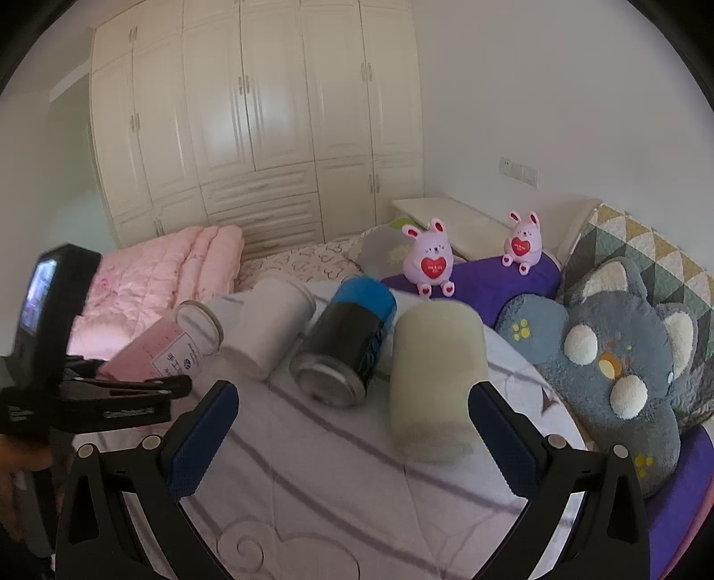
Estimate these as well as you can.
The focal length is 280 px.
required jaw opening for the white cup at <279, 307> = 6.1 centimetres.
the white cup at <279, 307> vs the pink quilt at <142, 280> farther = The pink quilt.
